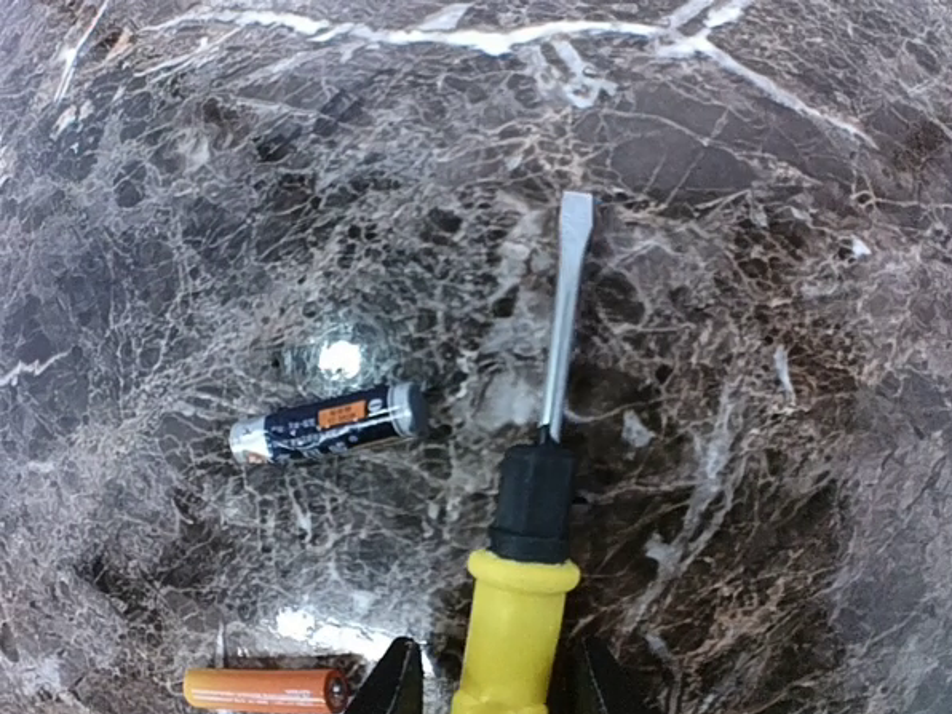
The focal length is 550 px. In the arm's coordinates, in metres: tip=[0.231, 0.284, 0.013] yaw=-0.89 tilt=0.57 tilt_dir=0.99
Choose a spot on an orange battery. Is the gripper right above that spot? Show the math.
Orange battery: pixel (253, 690)
Where the gripper would land: (498, 662)
Offset right in the picture: about -0.055 m
Offset up in the picture: about -0.015 m
Picture right, in the arm's axes = (cos(yaw), sin(yaw)) = (cos(-0.89), sin(-0.89)) = (0.629, -0.777)
Picture up, in the arm's axes = (-sin(yaw), cos(yaw)) = (0.777, 0.629)
Move = offset right * picture right + offset up * picture up = -0.055 * (0.629, -0.777) + (-0.015) * (0.777, 0.629) = (-0.046, 0.033) m
Target = tip + move = (0.231, 0.284) + (-0.046, 0.033) = (0.185, 0.317) m
Distance to move = sqrt((-0.046)^2 + 0.033^2) = 0.057 m
Lined up (within 0.02 m)? 0.057 >= 0.02, so no
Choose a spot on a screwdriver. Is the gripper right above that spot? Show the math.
Screwdriver: pixel (527, 574)
Where the gripper would land: (498, 662)
Offset right in the picture: about 0.006 m
Offset up in the picture: about 0.021 m
Picture right, in the arm's axes = (cos(yaw), sin(yaw)) = (cos(-0.89), sin(-0.89)) = (0.629, -0.777)
Picture up, in the arm's axes = (-sin(yaw), cos(yaw)) = (0.777, 0.629)
Move = offset right * picture right + offset up * picture up = 0.006 * (0.629, -0.777) + 0.021 * (0.777, 0.629) = (0.020, 0.009) m
Target = tip + move = (0.231, 0.284) + (0.020, 0.009) = (0.251, 0.293) m
Distance to move = sqrt(0.020^2 + 0.009^2) = 0.022 m
Lined up (within 0.02 m)? 0.022 >= 0.02, so no
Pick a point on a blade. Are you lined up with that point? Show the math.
Blade: pixel (577, 206)
Where the gripper would land: (498, 662)
Offset right in the picture: about 0.016 m
Offset up in the picture: about 0.086 m
Picture right, in the arm's axes = (cos(yaw), sin(yaw)) = (cos(-0.89), sin(-0.89)) = (0.629, -0.777)
Picture up, in the arm's axes = (-sin(yaw), cos(yaw)) = (0.777, 0.629)
Move = offset right * picture right + offset up * picture up = 0.016 * (0.629, -0.777) + 0.086 * (0.777, 0.629) = (0.077, 0.042) m
Target = tip + move = (0.231, 0.284) + (0.077, 0.042) = (0.308, 0.326) m
Distance to move = sqrt(0.077^2 + 0.042^2) = 0.088 m
Lined up (within 0.02 m)? 0.088 >= 0.02, so no
